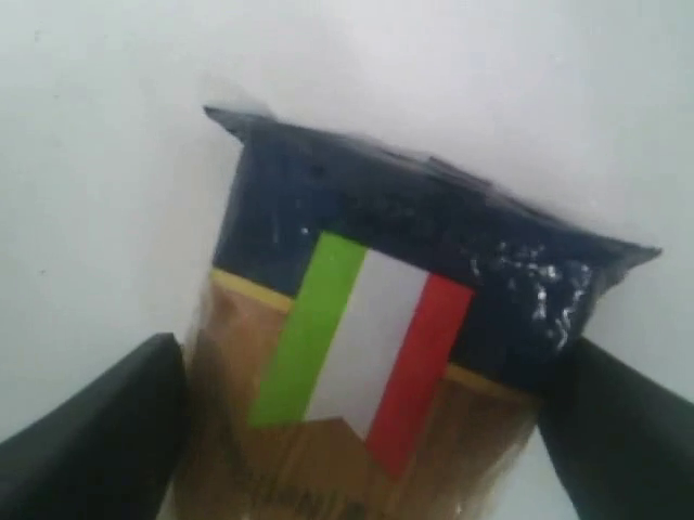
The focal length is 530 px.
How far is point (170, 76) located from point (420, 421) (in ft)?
0.325

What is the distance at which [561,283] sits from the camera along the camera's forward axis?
9.2cm

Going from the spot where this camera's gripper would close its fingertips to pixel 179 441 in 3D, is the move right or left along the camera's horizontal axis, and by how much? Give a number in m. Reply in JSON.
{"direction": "left", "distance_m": 0.033}

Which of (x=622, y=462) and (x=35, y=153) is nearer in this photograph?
(x=622, y=462)

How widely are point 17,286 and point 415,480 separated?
107mm

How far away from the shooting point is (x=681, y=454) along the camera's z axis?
0.071 m

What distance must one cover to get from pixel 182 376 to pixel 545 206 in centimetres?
8.9

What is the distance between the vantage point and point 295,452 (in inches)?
3.74

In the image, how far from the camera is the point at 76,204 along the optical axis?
134 mm

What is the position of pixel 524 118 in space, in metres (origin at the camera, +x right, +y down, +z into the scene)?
(0.041, -0.027, 0.124)

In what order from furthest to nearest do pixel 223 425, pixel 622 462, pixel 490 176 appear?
pixel 490 176 > pixel 223 425 > pixel 622 462

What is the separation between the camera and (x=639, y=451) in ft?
0.253

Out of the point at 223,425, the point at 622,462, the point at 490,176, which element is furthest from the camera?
the point at 490,176

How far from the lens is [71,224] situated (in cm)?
13.4

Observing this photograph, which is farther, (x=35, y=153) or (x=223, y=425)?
(x=35, y=153)

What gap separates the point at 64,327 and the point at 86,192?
3.4 centimetres

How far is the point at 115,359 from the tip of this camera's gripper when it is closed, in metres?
0.057

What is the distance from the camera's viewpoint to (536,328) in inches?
3.65

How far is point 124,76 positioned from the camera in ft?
0.438

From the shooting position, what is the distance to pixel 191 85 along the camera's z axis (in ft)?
0.432

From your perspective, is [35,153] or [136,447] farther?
[35,153]

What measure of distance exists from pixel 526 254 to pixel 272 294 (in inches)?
1.76

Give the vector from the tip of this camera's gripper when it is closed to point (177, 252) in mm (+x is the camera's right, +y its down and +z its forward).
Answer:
(-41, -28, 11)

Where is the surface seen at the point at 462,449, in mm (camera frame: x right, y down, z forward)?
(21, 38, 96)

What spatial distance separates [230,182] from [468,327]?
0.225 ft

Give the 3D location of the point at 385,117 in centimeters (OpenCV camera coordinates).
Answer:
(0.9, -2.8, 12.7)
